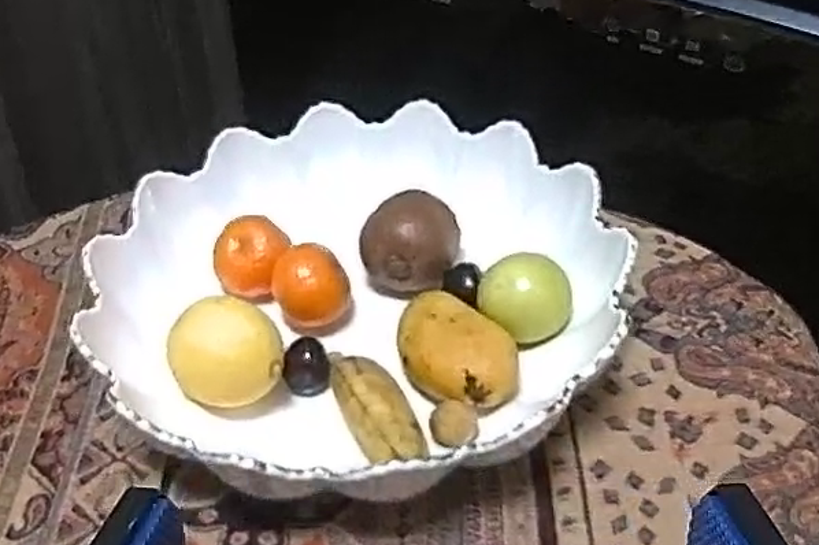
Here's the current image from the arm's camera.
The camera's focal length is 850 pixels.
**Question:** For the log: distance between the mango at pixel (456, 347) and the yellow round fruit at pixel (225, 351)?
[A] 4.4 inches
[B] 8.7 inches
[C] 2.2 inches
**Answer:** [A]

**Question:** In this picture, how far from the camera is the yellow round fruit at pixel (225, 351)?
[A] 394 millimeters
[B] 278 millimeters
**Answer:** [A]

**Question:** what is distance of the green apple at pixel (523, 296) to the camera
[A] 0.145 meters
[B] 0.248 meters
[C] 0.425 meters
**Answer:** [C]

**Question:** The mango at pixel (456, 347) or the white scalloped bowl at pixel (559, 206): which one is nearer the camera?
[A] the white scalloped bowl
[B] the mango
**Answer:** [B]

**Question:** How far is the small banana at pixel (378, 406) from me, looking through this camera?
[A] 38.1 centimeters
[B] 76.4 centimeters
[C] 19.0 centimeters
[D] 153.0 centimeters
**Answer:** [A]

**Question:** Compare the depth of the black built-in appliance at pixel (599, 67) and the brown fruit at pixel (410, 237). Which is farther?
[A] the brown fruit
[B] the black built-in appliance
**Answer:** [B]

